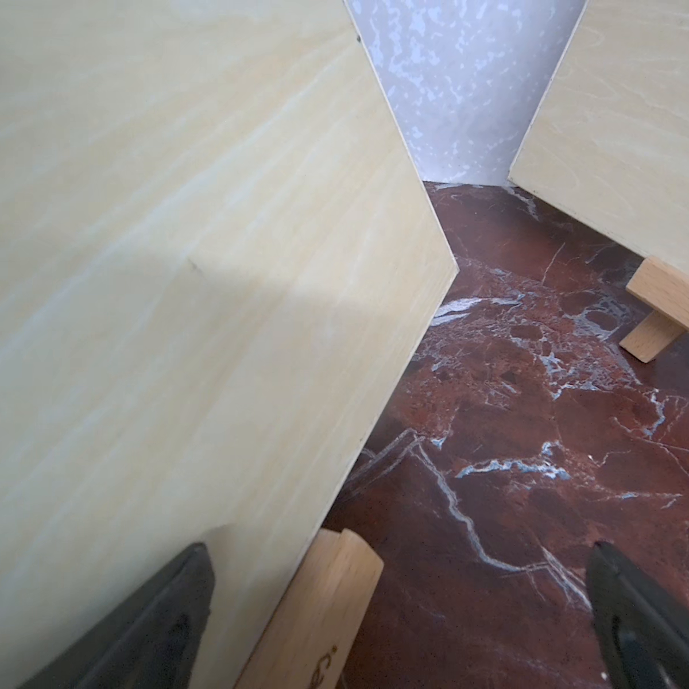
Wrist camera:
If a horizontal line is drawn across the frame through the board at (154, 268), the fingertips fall below it.
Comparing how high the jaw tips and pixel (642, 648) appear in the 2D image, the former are higher.
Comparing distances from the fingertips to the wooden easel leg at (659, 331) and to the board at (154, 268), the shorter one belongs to the board.
